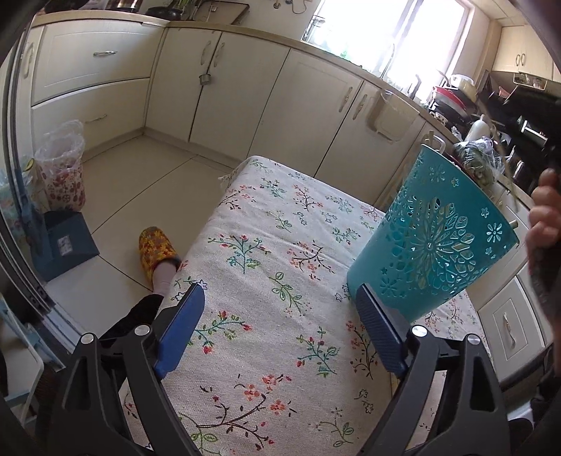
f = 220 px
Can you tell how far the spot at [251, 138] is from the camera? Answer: 103.8 cm.
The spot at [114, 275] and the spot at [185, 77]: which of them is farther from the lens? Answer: The spot at [185, 77].
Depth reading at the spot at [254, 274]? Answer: 18.1 cm.
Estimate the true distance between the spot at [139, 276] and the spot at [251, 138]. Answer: 83.7 cm.
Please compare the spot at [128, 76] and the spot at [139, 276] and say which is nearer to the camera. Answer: The spot at [139, 276].
